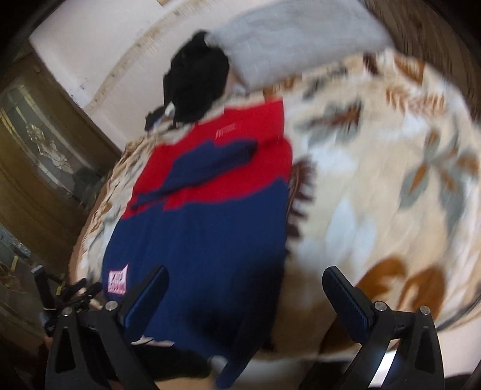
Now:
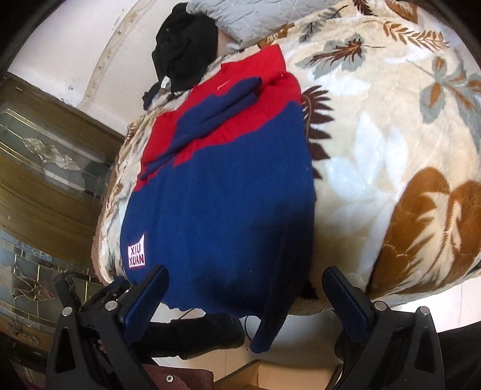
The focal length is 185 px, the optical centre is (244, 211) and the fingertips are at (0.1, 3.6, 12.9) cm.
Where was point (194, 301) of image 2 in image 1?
[168, 334]
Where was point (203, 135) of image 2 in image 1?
[196, 183]
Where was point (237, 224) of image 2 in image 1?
[215, 282]
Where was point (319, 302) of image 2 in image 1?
[278, 353]
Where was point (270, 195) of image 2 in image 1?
[246, 264]
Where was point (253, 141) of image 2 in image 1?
[238, 209]
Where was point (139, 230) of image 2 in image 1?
[123, 259]
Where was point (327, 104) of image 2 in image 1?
[313, 179]
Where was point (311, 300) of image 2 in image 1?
[271, 351]
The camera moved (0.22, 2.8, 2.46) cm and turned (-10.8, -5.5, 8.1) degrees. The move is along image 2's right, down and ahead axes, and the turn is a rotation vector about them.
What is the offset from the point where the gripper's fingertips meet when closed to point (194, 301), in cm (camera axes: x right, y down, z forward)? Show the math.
Same point in image 1: (168, 334)
Lens distortion: too large to triangulate
Depth ≈ 18.6 cm
Right of the camera ≈ -5.6 cm
Down from the camera ≈ 10.2 cm
From the fingertips = (right, down, depth) - fingertips = (-5.6, 10.2, 18.6) - (0.1, 3.6, 12.9) = (-5.7, 6.6, 5.7) cm
Would closing now pinch that exact spot? no
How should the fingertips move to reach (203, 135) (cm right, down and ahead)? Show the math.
Same point in image 1: (196, 183)
Lens distortion: too large to triangulate
Depth ≈ 25.0 cm
Right of the camera ≈ -5.9 cm
Down from the camera ≈ -11.2 cm
From the fingertips = (right, down, depth) - fingertips = (-5.9, -11.2, 25.0) - (0.1, 3.6, 12.9) = (-6.0, -14.8, 12.1) cm
Would closing now pinch that exact spot? no
